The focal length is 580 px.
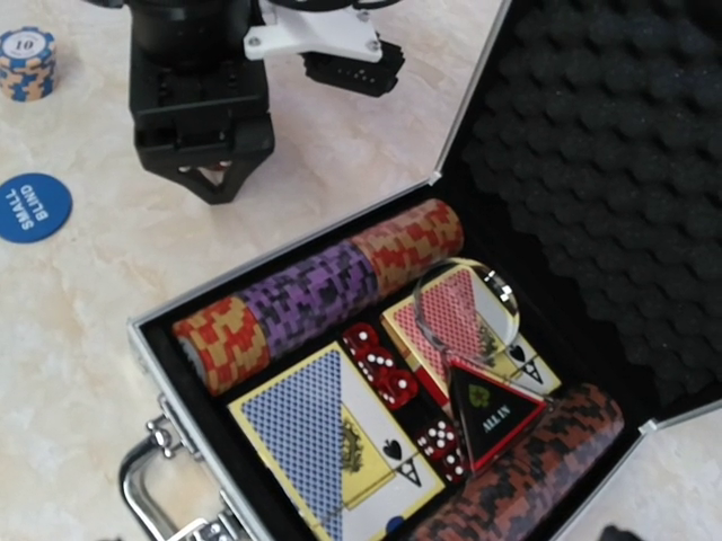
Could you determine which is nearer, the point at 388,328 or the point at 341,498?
the point at 341,498

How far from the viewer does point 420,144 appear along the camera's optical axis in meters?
0.420

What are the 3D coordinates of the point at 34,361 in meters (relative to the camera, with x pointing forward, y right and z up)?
(0.265, -0.162, -0.046)

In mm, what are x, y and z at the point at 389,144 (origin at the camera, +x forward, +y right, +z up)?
(411, 25, 91)

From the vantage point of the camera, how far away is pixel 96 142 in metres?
0.343

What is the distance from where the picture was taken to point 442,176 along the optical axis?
351mm

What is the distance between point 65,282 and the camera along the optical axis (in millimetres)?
292

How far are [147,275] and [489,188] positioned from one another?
202 mm

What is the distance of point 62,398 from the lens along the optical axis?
261mm

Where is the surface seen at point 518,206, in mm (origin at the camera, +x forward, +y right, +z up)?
(324, 94, 37)

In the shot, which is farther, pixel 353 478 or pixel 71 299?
pixel 71 299

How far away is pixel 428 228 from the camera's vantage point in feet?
1.057

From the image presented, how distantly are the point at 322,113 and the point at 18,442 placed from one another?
11.45 inches

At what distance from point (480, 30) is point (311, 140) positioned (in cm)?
25.2

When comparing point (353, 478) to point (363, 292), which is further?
point (363, 292)

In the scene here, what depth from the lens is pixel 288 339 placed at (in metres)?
0.274

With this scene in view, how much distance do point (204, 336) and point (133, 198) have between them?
0.411ft

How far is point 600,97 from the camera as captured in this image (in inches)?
9.64

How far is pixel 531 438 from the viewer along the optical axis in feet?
0.909

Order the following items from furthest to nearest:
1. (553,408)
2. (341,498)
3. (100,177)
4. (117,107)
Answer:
(117,107), (100,177), (553,408), (341,498)

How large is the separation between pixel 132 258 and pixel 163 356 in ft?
0.269

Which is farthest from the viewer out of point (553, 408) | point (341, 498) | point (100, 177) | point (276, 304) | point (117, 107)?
point (117, 107)

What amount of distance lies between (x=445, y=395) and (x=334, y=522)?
0.089 meters
